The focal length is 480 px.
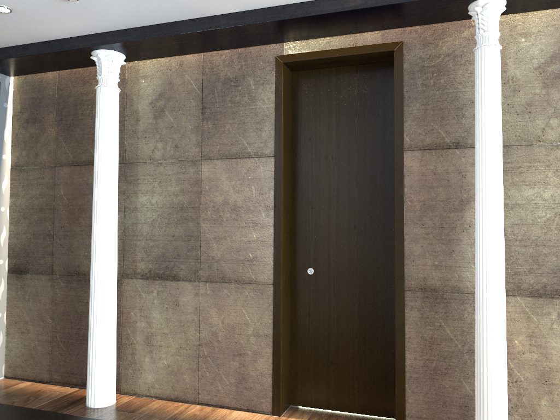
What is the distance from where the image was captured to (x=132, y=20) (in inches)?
144

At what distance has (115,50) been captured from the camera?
3.99m

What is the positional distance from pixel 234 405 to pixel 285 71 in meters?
2.69

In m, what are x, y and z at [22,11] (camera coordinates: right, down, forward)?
(-1.87, -1.44, 3.52)

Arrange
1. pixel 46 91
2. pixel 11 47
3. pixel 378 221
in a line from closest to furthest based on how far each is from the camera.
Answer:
pixel 378 221 < pixel 11 47 < pixel 46 91

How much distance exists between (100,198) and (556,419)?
364 centimetres

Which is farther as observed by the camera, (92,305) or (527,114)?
(92,305)

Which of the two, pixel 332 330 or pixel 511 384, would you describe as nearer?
pixel 511 384

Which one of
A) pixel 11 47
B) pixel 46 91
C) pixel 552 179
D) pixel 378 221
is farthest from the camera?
pixel 46 91

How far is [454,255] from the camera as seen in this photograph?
3357 mm

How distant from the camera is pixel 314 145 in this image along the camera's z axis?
396cm

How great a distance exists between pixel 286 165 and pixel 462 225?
140cm

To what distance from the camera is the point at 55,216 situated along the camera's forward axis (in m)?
4.49

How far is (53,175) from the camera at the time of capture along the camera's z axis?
452 centimetres

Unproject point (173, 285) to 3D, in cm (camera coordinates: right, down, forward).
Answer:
(-90, 63, 407)

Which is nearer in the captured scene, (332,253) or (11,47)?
(332,253)

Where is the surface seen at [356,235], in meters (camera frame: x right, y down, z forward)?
(0.60, 0.20, 3.82)

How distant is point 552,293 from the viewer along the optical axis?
10.4 ft

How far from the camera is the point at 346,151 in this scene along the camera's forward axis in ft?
12.7

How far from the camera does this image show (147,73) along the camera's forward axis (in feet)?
13.9

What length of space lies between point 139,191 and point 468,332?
9.33 feet

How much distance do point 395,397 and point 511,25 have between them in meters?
2.70

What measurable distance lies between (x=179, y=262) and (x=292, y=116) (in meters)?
1.54
